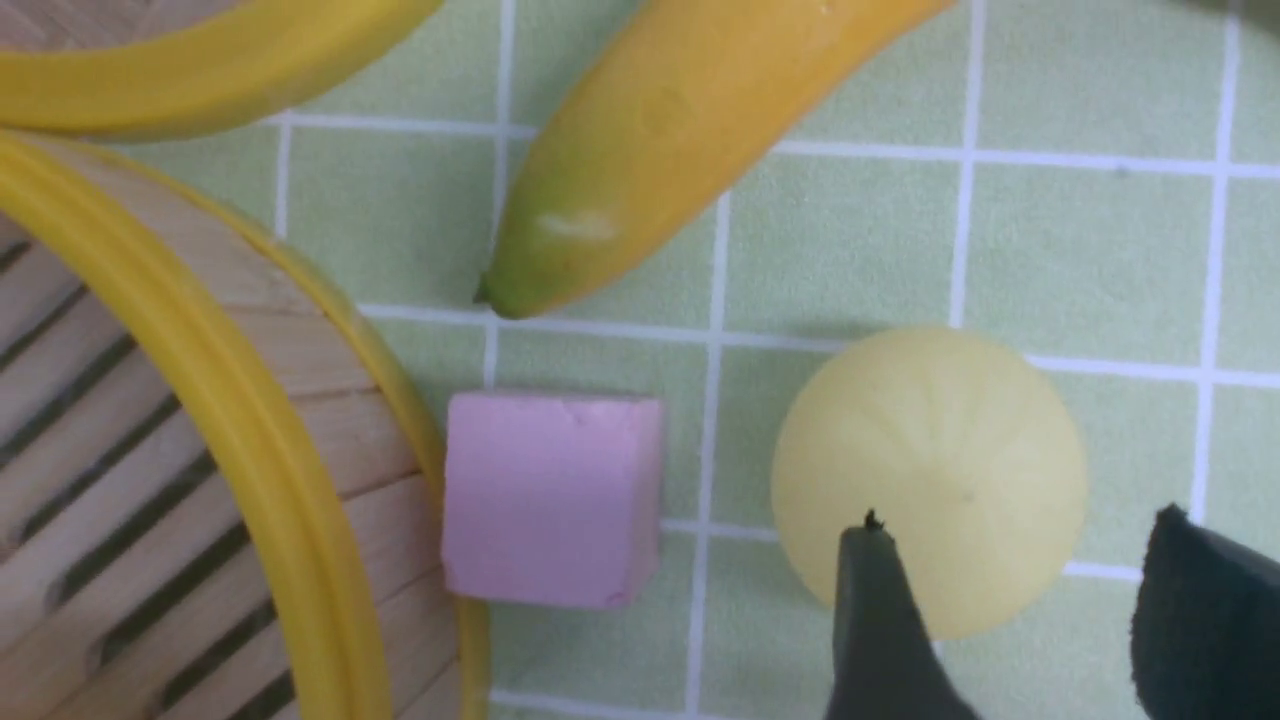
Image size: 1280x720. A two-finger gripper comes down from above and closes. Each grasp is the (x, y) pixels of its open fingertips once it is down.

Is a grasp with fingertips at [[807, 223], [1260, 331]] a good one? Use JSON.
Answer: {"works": false, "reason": "misses"}

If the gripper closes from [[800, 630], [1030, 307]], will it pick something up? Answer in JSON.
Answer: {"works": true}

